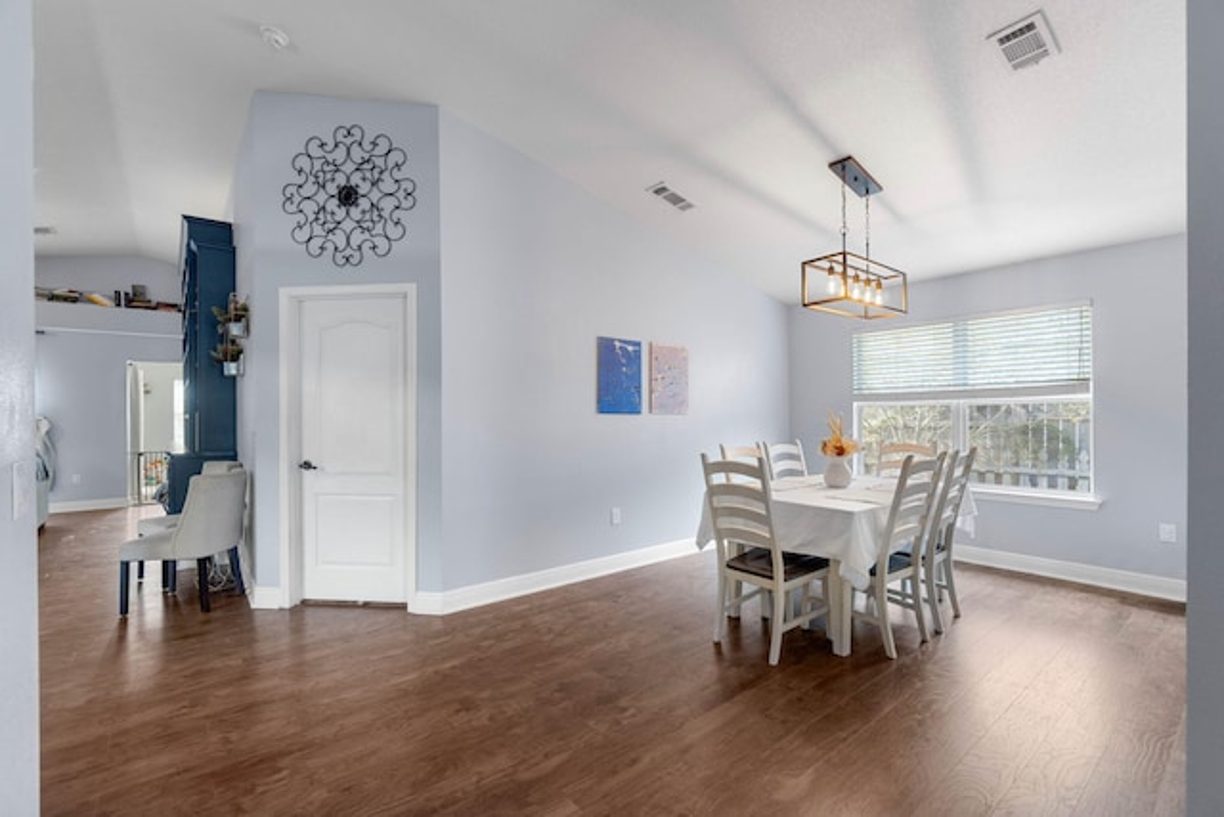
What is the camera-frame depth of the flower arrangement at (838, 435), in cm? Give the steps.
Edge pixels: (837, 416), (837, 458)
Real size across the view ≈ 26.7 cm
Size in the image = 458 − 416 = 42 px
Focal length ≈ 570 px
Distance = focal length × real size / size in the image = 570 × 26.7 / 42 = 362.4 cm
